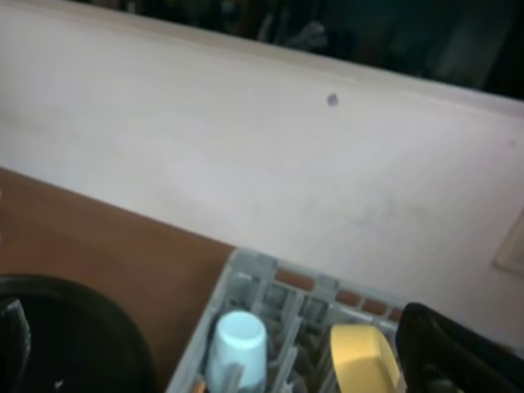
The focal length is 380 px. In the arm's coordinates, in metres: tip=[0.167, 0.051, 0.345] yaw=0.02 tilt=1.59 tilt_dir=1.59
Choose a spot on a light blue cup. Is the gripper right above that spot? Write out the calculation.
Light blue cup: at (237, 347)
Going straight down, the gripper lands: below the picture
Error right in the picture: about 0.082 m
Error up in the picture: about 0.235 m
Picture right, in the arm's axes = (cos(yaw), sin(yaw)) = (cos(0.02), sin(0.02)) = (1.000, 0.020)
Picture up, in the arm's axes = (-sin(yaw), cos(yaw)) = (-0.020, 1.000)
Move = error right * picture right + error up * picture up = 0.082 * (1.000, 0.020) + 0.235 * (-0.020, 1.000) = (0.077, 0.237) m
Target = tip + move = (0.167, 0.051) + (0.077, 0.237) = (0.244, 0.288) m
Distance to move = sqrt(0.077^2 + 0.237^2) = 0.249 m
Lined up (within 0.02 m)? 0.249 >= 0.02, so no
